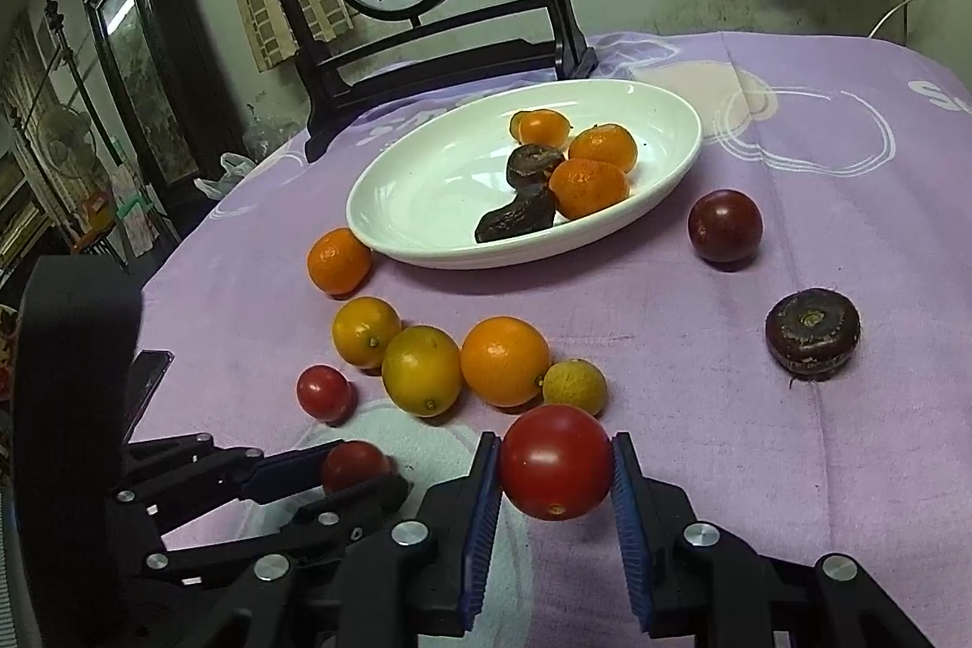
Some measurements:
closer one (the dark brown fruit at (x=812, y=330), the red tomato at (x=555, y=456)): The red tomato.
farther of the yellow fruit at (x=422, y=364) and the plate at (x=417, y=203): The plate.
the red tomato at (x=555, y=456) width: 2.7 cm.
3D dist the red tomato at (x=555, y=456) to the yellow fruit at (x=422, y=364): 10.1 cm.
